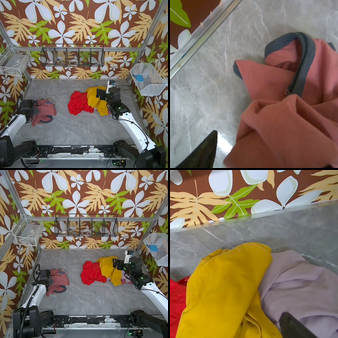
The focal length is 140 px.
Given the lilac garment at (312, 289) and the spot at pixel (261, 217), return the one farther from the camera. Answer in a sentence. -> Of the two, the lilac garment at (312, 289) and the spot at pixel (261, 217), the farther is the spot at pixel (261, 217).
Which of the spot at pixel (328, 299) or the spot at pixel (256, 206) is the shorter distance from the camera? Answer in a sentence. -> In the comparison between the spot at pixel (328, 299) and the spot at pixel (256, 206), the closer to the camera is the spot at pixel (328, 299).
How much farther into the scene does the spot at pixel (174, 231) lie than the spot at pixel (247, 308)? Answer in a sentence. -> The difference in camera distance, the spot at pixel (174, 231) minus the spot at pixel (247, 308), is 28.8 cm.
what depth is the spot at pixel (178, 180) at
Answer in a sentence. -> The spot at pixel (178, 180) appears at a camera distance of 39.4 cm.
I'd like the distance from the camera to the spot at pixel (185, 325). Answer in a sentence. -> In this image, the depth of the spot at pixel (185, 325) is roughly 22.2 cm.
